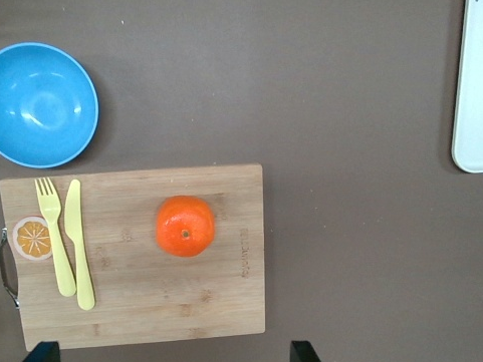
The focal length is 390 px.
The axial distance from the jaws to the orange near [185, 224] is 28.3 centimetres.
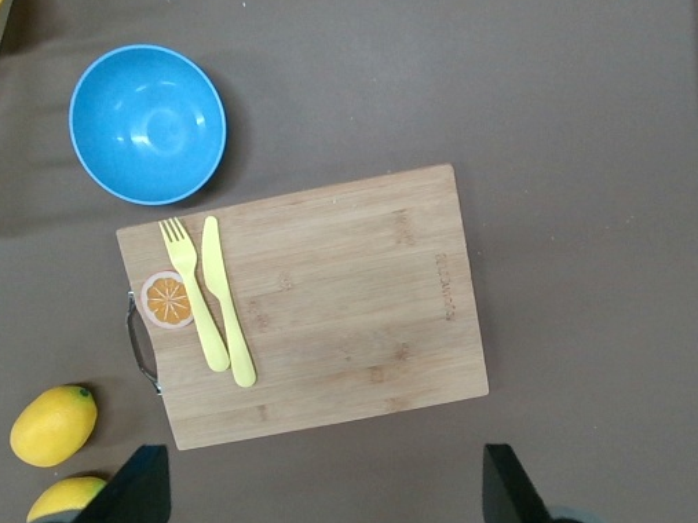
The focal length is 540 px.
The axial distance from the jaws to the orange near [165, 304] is 35.6 centimetres.
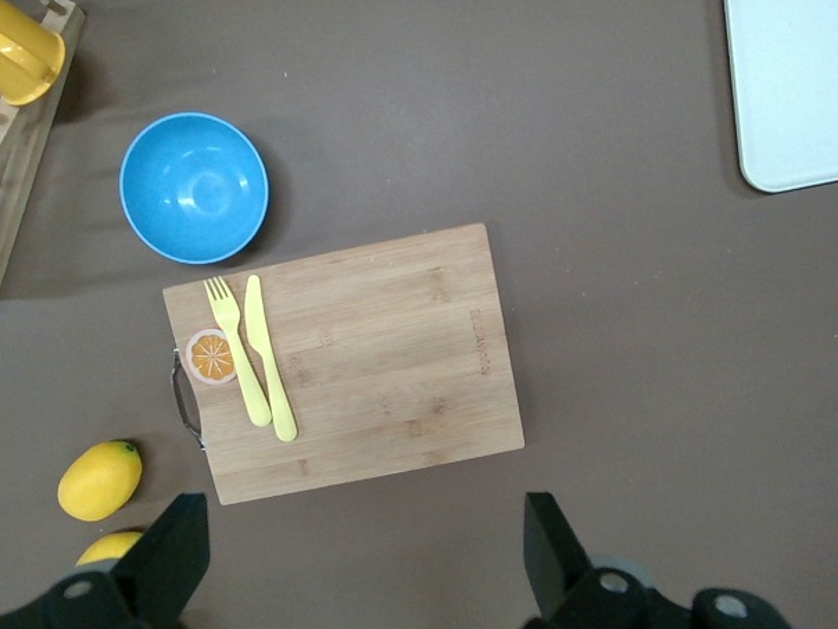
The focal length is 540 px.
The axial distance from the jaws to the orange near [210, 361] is 37.7 centimetres.
